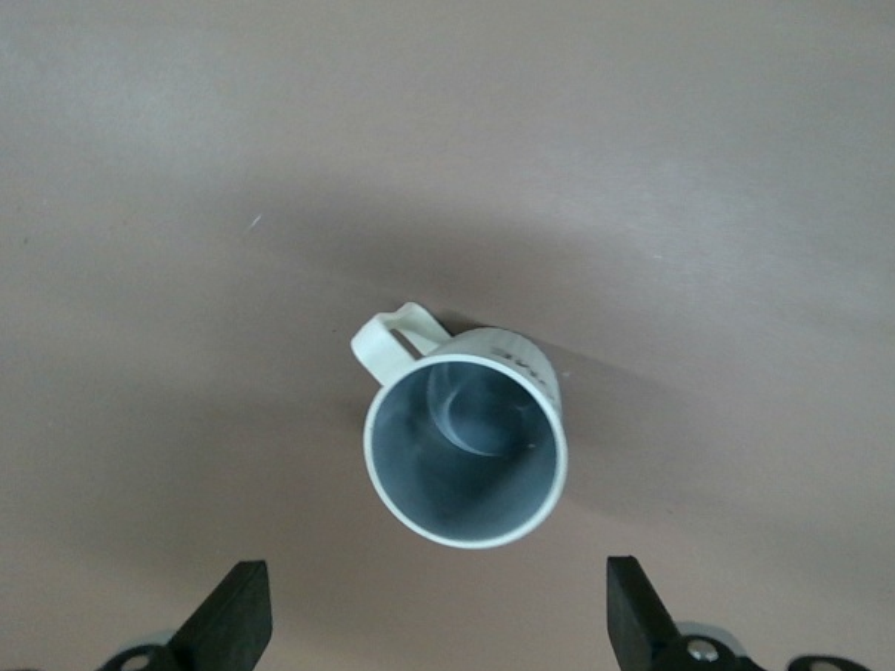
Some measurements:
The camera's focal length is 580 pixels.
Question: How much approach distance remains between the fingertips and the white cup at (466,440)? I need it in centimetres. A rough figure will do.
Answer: 16

